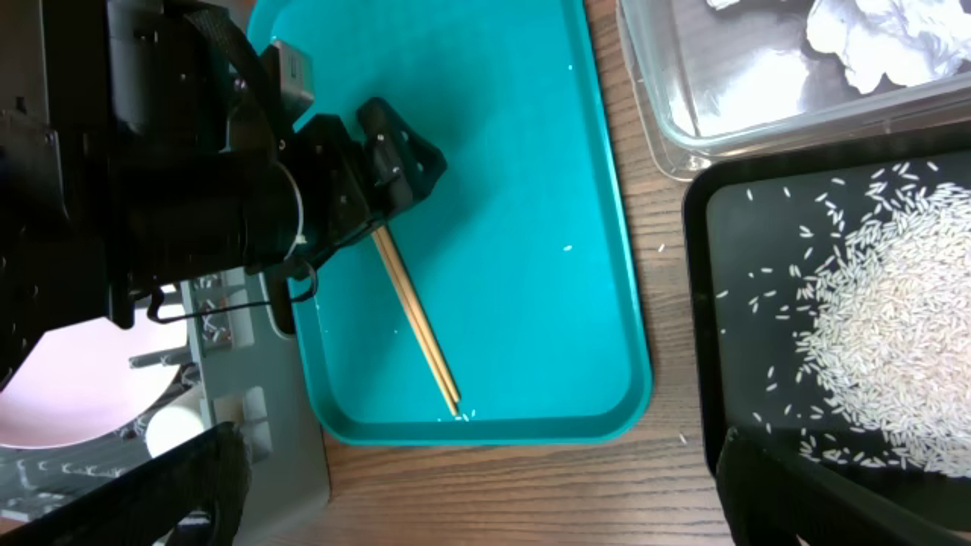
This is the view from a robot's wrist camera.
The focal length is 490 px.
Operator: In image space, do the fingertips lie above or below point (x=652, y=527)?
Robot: The fingertips appear above point (x=652, y=527) in the image.
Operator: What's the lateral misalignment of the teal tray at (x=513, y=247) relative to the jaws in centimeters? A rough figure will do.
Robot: From here, 2 cm to the right.
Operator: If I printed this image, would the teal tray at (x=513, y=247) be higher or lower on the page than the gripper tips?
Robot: In the image, the teal tray at (x=513, y=247) appears higher than the gripper tips.
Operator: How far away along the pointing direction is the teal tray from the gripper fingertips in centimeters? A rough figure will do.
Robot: The teal tray: 26 cm.
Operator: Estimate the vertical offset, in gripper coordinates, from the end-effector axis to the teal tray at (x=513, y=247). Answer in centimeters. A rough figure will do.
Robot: Shift 6 cm down.
